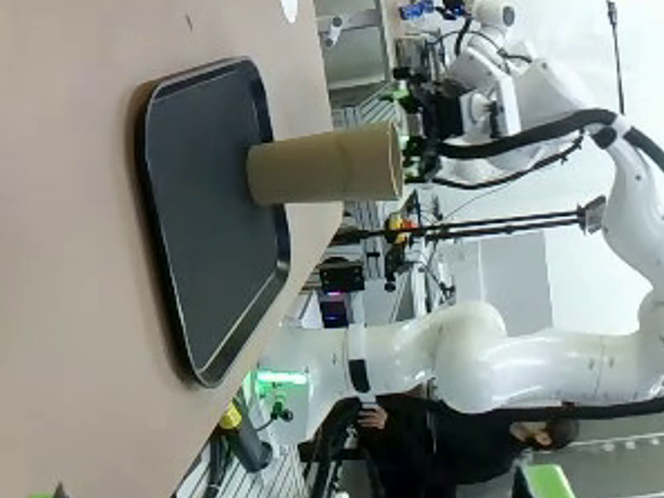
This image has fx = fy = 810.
Operator: Please estimate how far point (544,289) lies from point (376,329). Report lengths in centimeters. Return JSON.
Robot: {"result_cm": 160.9}
Operator: Is point (544,289) more remote from the camera than point (240,443)? Return JSON.
Robot: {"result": true}
Operator: Distance from camera: which is greater, point (376,329) or point (52,110)? Return JSON.
Robot: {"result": "point (376,329)"}
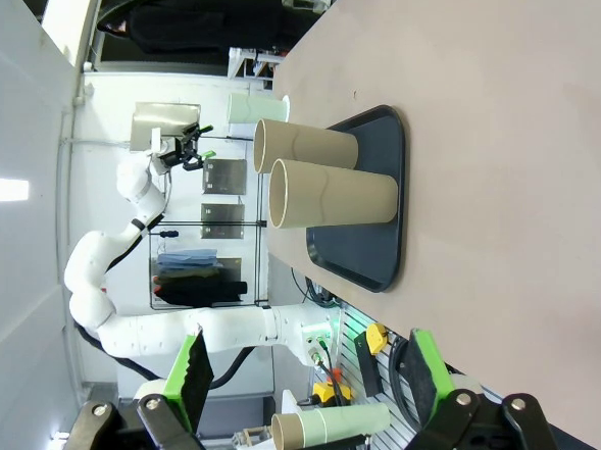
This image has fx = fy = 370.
Operator: Please estimate how far point (565,292) lies from the tan cups near (328,197). Report lengths in centimeters. Return JSON.
Robot: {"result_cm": 27.9}
Operator: Is the tan cups near (328,197) more remote from the camera than point (235,244)? Return JSON.
Robot: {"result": false}
Operator: Distance from camera: which is greater, point (153,123) or point (57,50)? Return JSON.
Robot: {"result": "point (153,123)"}
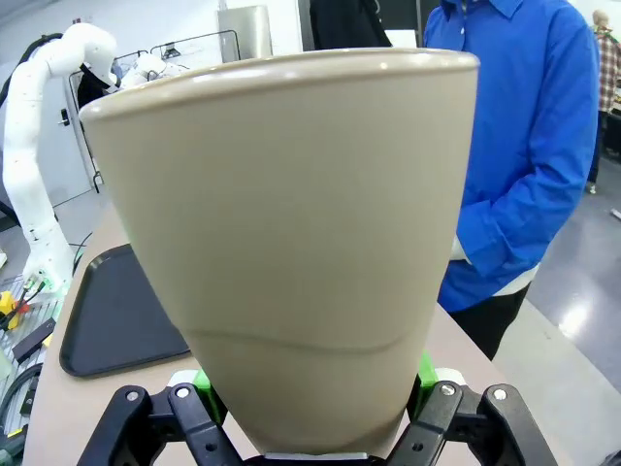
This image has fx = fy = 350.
Operator: Please estimate how far point (60,113) lies from the tray near (116,310). Report lengths in centimeters. Return JSON.
Robot: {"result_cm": 400.3}
Operator: Is point (340,356) more remote from the camera than the tray near (116,310)? Return JSON.
Robot: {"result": false}
Operator: Distance from camera: which is greater, the held tan cup near (292,243) or point (503,362)? Return JSON.
Robot: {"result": "point (503,362)"}
